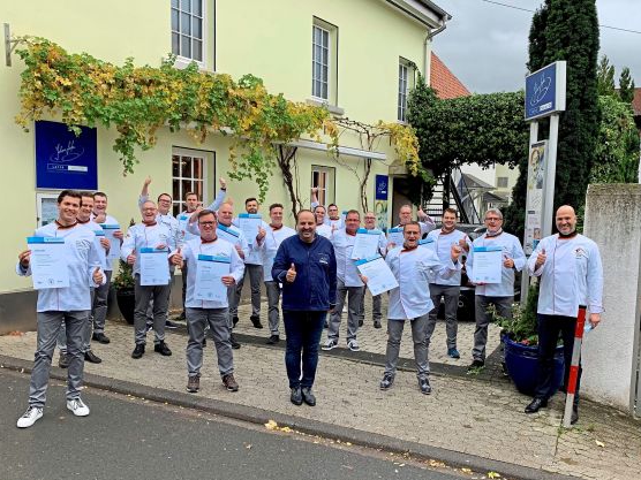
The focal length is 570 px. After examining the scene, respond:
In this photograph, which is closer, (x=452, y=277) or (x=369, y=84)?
(x=452, y=277)

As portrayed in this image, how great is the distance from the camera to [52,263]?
15.9 ft

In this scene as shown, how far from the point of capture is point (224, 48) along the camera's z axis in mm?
10719

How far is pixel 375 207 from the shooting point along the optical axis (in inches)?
612

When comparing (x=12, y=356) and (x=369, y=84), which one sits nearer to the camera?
(x=12, y=356)

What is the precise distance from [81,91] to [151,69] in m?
1.27

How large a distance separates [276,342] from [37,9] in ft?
18.4

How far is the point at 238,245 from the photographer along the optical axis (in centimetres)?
725

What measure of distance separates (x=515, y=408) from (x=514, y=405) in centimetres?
6

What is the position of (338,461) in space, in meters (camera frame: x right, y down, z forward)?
(0.14, 1.73, 4.45)

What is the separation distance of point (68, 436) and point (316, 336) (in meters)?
2.29

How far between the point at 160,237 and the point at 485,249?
3.94 meters

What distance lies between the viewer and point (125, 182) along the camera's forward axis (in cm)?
905

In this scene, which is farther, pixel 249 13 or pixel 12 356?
pixel 249 13

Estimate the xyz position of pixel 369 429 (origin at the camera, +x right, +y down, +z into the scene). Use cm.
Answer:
(43, 166, 498)

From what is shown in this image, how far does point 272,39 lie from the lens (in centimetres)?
1189

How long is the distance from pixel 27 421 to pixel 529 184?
625cm

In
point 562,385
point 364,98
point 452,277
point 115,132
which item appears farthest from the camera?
point 364,98

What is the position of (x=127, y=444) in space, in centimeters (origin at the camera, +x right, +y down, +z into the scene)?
(-155, 165, 456)

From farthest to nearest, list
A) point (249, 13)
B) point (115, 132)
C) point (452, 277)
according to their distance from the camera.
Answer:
point (249, 13) → point (115, 132) → point (452, 277)

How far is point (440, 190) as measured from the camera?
1852 cm

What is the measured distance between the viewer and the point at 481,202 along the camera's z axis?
29721 millimetres

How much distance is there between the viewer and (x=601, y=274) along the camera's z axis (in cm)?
525
